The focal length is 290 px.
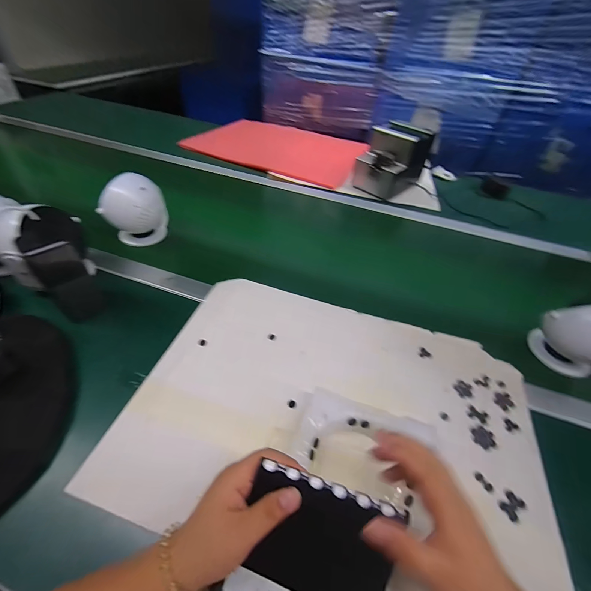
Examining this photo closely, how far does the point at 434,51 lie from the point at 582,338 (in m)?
0.926

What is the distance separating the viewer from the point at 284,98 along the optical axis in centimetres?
107.9

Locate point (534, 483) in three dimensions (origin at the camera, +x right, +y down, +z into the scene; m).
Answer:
(0.270, 0.212, 0.327)

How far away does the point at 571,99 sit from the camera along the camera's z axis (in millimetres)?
854

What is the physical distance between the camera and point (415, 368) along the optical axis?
0.425 metres

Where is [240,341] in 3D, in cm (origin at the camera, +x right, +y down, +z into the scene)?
(-8.2, 6.9, 43.5)

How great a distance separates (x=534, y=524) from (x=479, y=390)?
0.147 meters

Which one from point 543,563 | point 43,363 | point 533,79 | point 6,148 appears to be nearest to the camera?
point 543,563

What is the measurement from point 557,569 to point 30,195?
167.4 cm

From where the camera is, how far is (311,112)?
3.597 feet

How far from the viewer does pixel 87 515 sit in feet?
0.958

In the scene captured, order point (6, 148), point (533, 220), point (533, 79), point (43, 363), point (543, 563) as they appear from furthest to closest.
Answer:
point (6, 148)
point (533, 79)
point (533, 220)
point (43, 363)
point (543, 563)

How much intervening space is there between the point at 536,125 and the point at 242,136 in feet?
3.109

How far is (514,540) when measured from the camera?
29.5 cm

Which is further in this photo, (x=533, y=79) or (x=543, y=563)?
(x=533, y=79)

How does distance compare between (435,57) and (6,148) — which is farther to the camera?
(6,148)

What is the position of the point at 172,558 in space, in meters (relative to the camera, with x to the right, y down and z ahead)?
(-0.092, 0.197, 0.217)

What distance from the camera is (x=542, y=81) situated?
851mm

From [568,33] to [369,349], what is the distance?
1.051 m

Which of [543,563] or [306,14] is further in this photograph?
[306,14]

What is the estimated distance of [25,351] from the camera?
368mm

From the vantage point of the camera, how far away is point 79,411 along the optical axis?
356 millimetres

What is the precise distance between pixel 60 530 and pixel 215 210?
99.5cm
